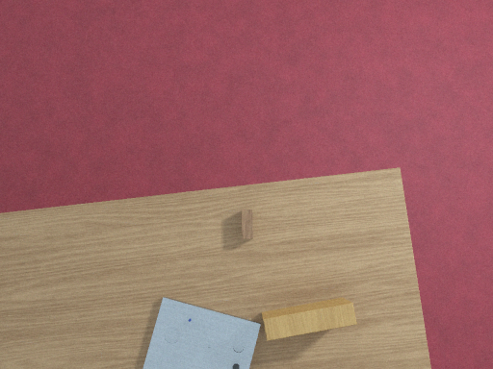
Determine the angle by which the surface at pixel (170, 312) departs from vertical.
90 degrees
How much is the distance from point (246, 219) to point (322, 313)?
22.2 cm
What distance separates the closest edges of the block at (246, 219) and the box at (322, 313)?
14.2 cm
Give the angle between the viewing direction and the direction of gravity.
7 degrees
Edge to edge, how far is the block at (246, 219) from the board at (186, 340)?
14.6 cm
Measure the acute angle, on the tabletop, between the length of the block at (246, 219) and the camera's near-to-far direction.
2 degrees
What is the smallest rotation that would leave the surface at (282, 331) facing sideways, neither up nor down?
90 degrees
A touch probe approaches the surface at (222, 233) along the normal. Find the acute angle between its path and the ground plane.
90 degrees
